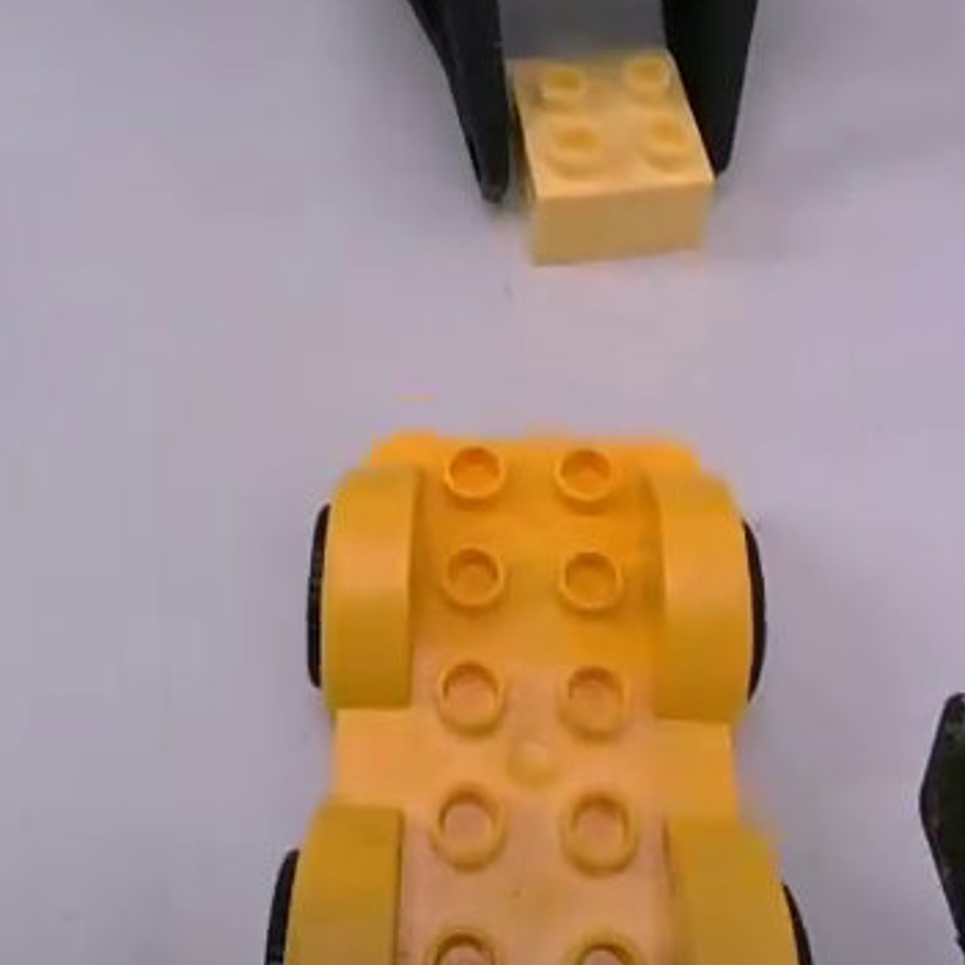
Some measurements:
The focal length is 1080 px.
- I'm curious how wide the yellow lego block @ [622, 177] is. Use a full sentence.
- The span of the yellow lego block @ [622, 177] from edge to edge is 0.031m.
